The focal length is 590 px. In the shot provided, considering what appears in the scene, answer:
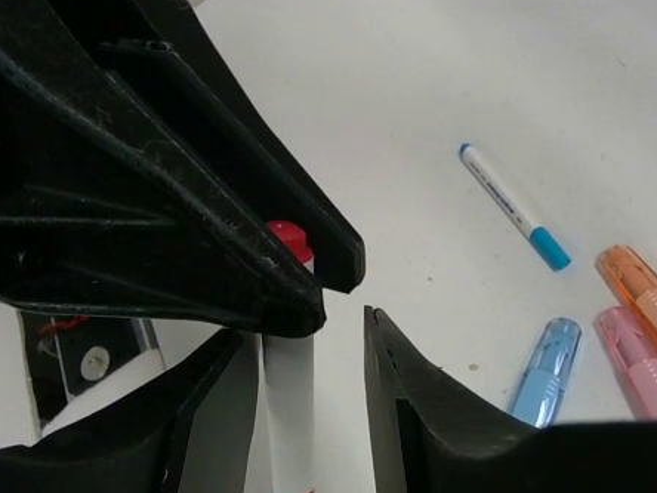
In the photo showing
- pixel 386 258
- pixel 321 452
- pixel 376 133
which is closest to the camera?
pixel 321 452

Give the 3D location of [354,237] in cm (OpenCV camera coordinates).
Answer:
(0.6, -0.2, 13.3)

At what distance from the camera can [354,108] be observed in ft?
1.68

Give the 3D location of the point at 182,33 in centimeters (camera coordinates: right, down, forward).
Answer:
(-3.3, -4.8, 13.2)

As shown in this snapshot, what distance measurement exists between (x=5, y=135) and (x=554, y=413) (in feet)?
1.03

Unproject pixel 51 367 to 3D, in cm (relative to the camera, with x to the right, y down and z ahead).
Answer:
(-24.8, 10.8, 52.0)

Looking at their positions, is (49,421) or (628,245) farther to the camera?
(49,421)

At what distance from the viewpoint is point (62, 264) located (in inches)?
5.58

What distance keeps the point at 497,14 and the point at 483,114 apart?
0.11 meters

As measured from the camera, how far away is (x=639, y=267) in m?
0.35

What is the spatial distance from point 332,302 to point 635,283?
0.664ft

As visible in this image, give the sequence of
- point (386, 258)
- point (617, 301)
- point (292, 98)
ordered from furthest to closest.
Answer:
1. point (292, 98)
2. point (386, 258)
3. point (617, 301)

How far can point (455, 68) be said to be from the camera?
0.49m

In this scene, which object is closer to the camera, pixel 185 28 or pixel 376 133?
pixel 185 28

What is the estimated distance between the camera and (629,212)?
37.8 centimetres

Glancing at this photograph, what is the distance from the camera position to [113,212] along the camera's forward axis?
4.89 inches

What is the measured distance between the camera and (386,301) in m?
0.42

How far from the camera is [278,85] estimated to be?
56.2 cm

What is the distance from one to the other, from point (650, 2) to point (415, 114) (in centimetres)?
19.5

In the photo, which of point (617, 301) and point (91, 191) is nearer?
point (91, 191)

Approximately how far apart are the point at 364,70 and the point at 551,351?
301mm

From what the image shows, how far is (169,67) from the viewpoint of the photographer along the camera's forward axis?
12.7cm
